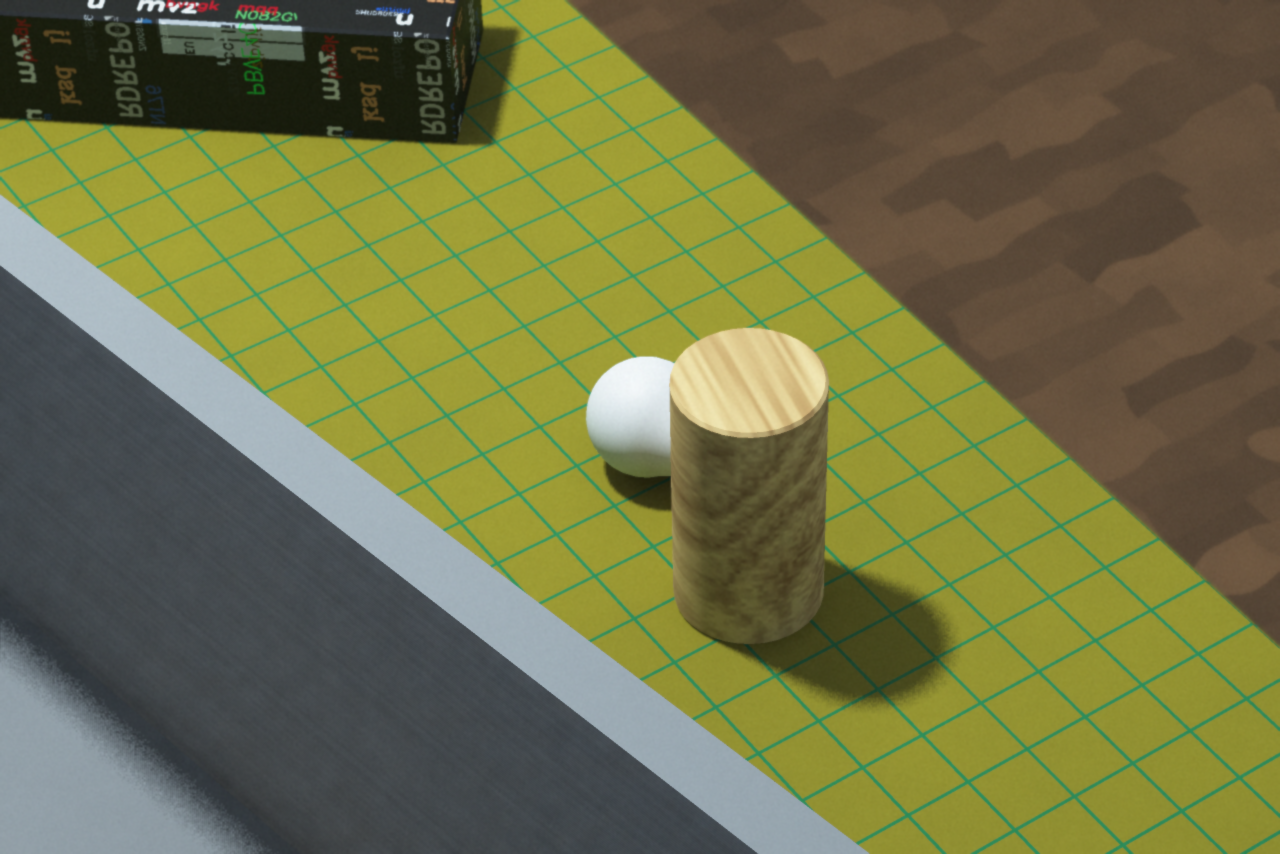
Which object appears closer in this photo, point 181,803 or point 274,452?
point 274,452

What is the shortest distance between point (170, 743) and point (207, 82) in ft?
0.70

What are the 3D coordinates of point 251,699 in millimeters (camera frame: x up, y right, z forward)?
(-55, -78, 683)

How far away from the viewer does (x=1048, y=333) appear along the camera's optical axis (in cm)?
204.8

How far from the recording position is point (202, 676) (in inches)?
27.40

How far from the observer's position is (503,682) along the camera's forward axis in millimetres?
593

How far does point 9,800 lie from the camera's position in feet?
2.36

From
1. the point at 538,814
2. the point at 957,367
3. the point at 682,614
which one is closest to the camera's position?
the point at 538,814

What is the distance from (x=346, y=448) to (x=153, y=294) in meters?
0.07

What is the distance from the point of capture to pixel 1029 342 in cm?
204.2

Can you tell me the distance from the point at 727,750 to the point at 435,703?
7.0 cm

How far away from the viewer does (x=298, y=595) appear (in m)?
0.64

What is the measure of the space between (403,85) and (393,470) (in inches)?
4.81

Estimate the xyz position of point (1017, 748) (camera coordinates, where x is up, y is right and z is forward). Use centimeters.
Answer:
(-6.9, 8.1, 72.7)

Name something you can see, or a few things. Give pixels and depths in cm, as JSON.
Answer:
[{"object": "cylinder", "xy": [748, 484], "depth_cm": 71.4}]

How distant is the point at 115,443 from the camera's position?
66.7 cm

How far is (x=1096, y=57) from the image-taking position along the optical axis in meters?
2.24

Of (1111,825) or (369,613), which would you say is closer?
(369,613)
